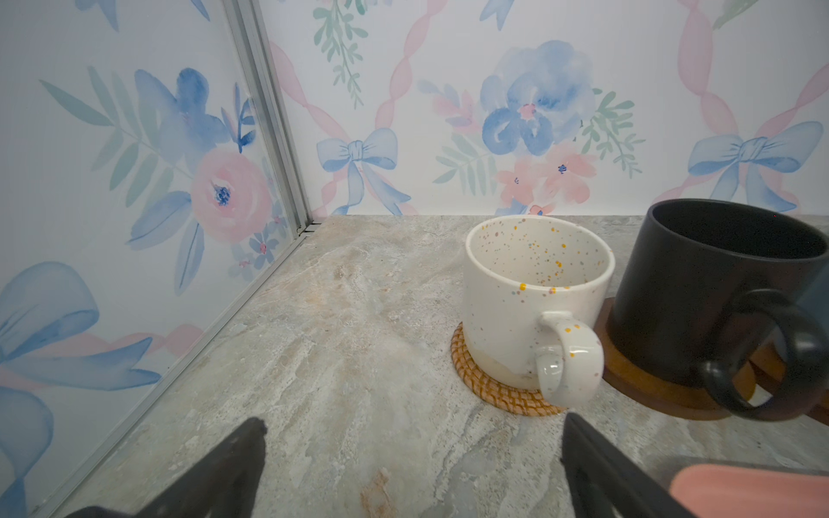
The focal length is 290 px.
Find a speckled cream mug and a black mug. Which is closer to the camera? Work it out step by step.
Speckled cream mug: pixel (539, 265), depth ≈ 23.3 cm
Black mug: pixel (723, 263), depth ≈ 15.7 cm
Comparison: 15.7 < 23.3
Closer to the camera: black mug
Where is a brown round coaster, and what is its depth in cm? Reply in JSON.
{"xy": [522, 402], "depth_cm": 20.5}
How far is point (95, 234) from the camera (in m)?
0.253
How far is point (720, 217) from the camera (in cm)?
20.5
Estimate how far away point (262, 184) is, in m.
0.467
